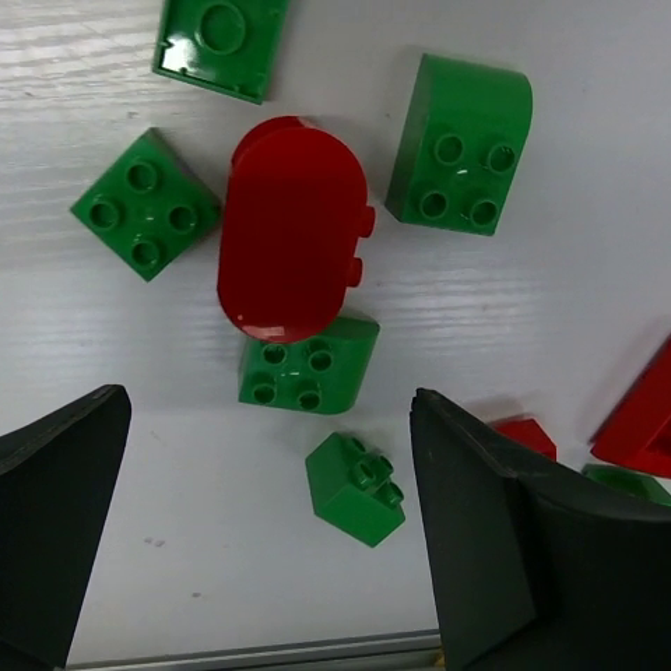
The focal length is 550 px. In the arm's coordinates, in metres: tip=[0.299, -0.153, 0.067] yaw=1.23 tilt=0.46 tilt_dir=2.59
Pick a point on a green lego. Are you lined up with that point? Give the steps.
Green lego: pixel (467, 126)
Where the gripper would land: (254, 346)
Gap right in the image ≈ 0.063 m
Gap up in the image ≈ 0.068 m
Image right, in the arm's axes = (cos(yaw), sin(yaw)) = (cos(1.23), sin(1.23)) = (0.334, 0.942)
Image up, in the arm's axes = (-sin(yaw), cos(yaw)) = (-0.942, 0.334)
Move = gap right × image right + gap up × image up = 0.063 × (0.334, 0.942) + 0.068 × (-0.942, 0.334) = (-0.043, 0.082) m
New position = tip + move = (0.299, -0.153) + (-0.043, 0.082) = (0.256, -0.071) m
Distance to move = √((-0.043)² + 0.082²) = 0.093 m
Lined up (within 0.02 m)? 0.093 ≥ 0.02, so no
